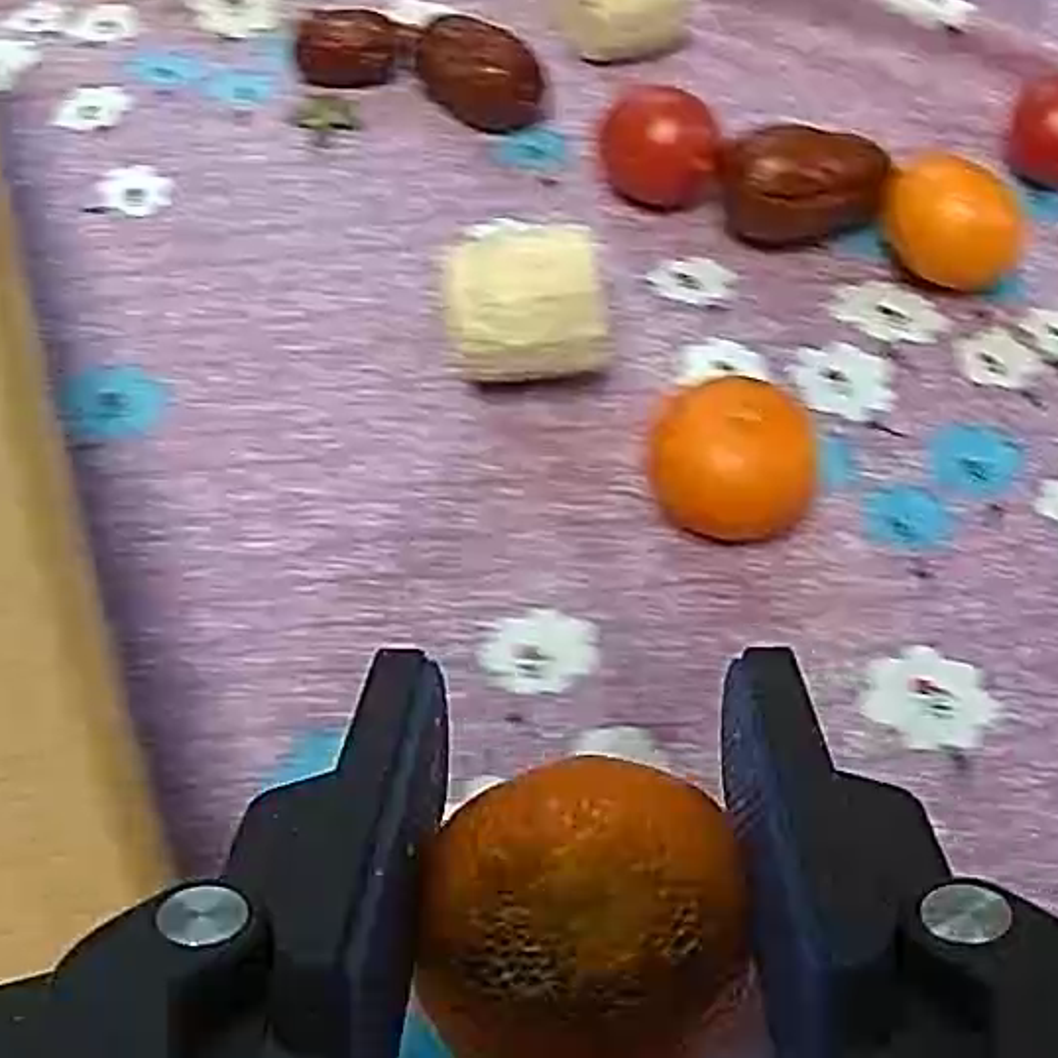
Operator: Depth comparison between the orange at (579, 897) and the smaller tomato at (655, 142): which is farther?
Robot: smaller tomato
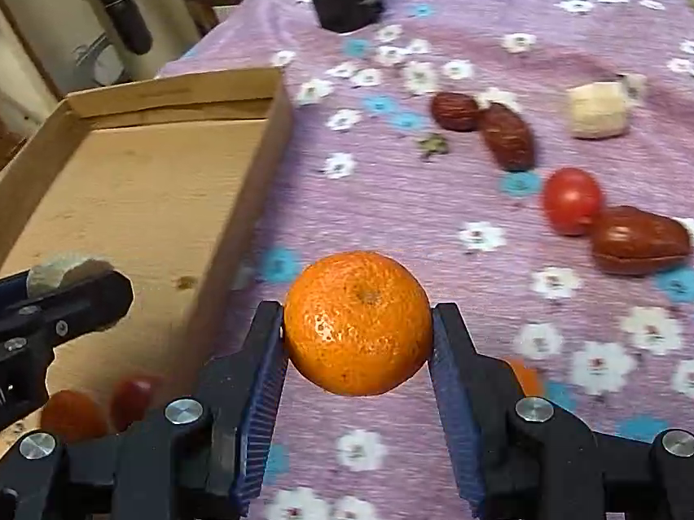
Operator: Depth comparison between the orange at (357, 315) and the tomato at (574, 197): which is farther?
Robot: tomato
